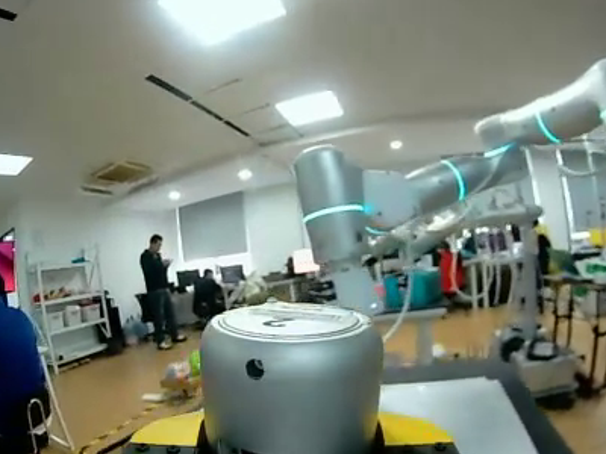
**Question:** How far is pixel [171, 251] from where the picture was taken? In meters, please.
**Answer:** 5.771

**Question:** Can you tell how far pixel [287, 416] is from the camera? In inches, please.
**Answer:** 2.5

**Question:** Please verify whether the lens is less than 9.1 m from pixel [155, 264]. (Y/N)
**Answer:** Y

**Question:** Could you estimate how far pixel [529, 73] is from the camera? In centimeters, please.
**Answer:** 238.6

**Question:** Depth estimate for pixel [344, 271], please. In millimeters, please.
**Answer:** 491

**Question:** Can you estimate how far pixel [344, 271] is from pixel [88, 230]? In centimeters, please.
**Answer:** 527.6

